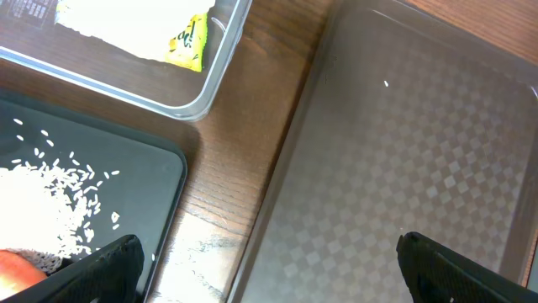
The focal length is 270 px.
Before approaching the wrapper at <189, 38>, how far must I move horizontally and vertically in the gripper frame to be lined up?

Left 2.8 inches, up 2.2 inches.

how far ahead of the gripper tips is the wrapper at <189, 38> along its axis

About 7.5 inches.

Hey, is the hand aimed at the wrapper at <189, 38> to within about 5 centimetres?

Nope.

